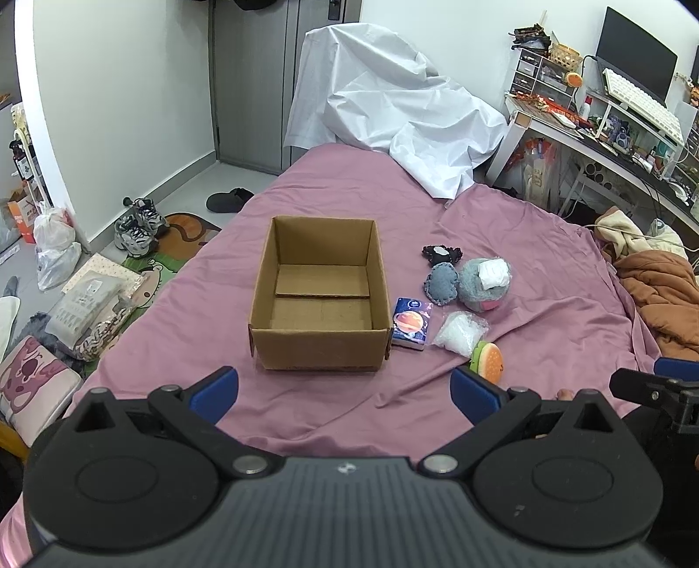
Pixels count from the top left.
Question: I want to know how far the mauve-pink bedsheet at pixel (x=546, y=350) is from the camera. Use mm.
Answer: Looks like 436mm.

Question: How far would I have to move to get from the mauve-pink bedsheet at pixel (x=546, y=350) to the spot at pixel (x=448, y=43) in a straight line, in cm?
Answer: I'd say 109.6cm.

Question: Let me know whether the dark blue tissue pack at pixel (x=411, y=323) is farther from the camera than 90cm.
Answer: No.

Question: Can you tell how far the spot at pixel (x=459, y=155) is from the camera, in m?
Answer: 0.837m, roughly.

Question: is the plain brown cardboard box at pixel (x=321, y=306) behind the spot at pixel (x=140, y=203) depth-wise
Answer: No.

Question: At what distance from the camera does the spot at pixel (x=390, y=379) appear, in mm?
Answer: The spot at pixel (x=390, y=379) sits about 399mm away.

